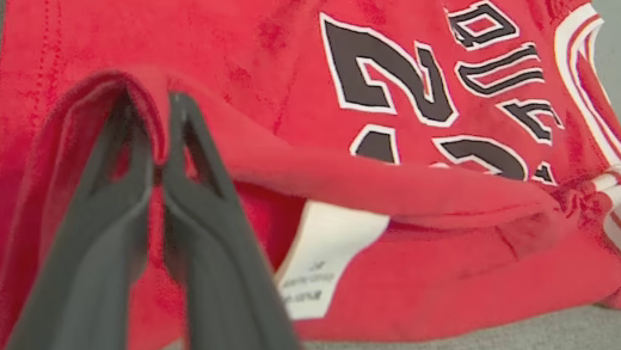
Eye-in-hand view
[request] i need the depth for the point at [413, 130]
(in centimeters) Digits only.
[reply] 25.2
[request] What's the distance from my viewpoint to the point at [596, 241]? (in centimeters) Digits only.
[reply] 32.7
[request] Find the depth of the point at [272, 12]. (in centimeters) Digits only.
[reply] 21.9
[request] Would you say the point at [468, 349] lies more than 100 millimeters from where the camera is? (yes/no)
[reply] Yes.
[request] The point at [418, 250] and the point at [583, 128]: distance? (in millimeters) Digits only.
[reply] 187
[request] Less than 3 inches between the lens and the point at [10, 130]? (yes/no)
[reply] No.
